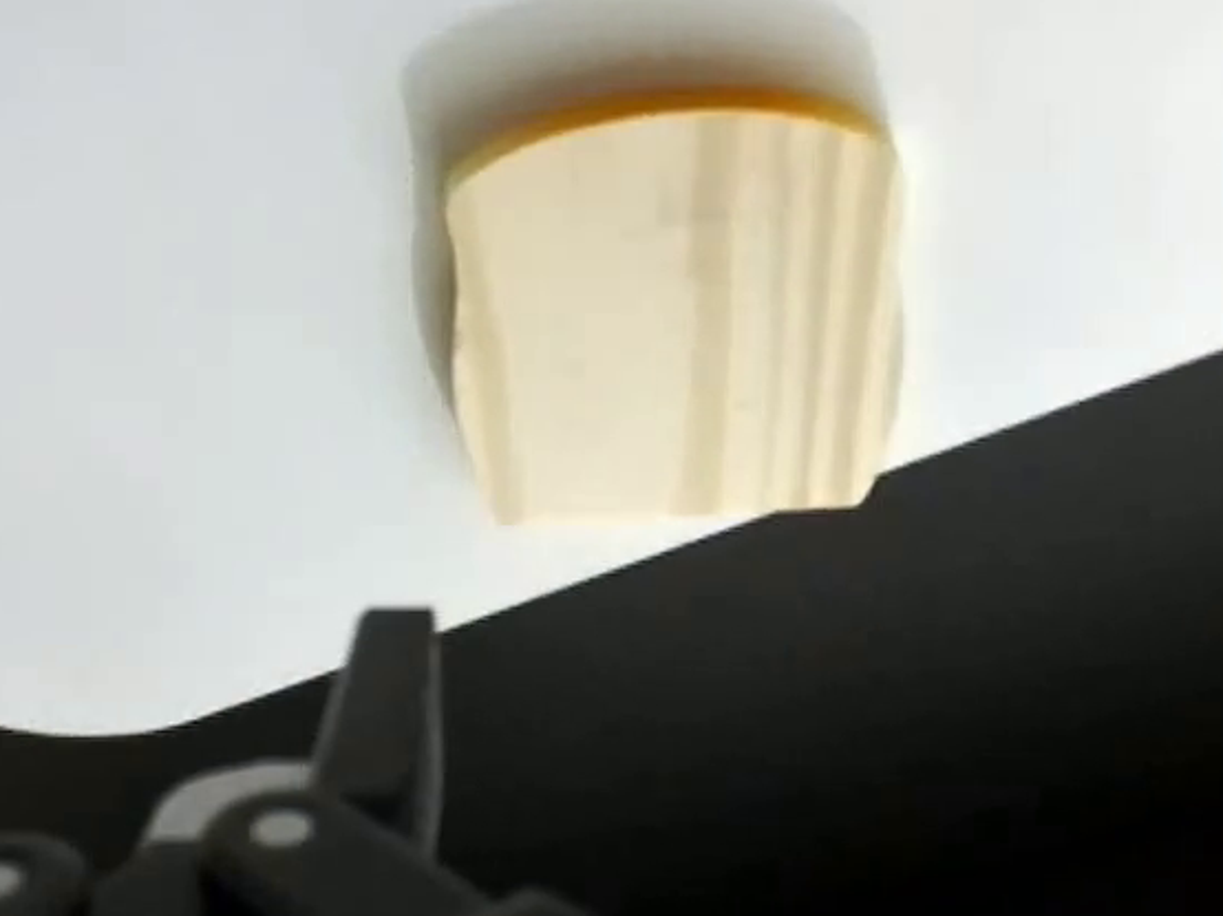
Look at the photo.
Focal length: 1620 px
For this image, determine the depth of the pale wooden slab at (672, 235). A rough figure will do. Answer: The depth is 22 centimeters.
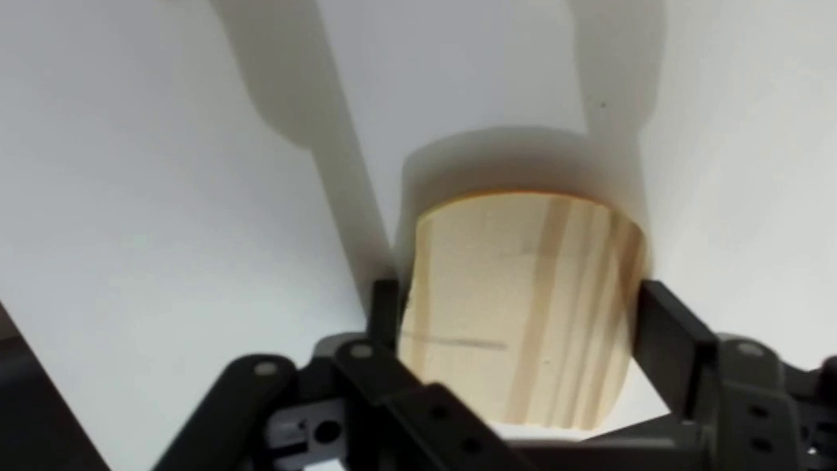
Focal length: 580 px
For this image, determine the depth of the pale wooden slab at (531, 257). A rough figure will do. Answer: The depth is 15 centimeters.
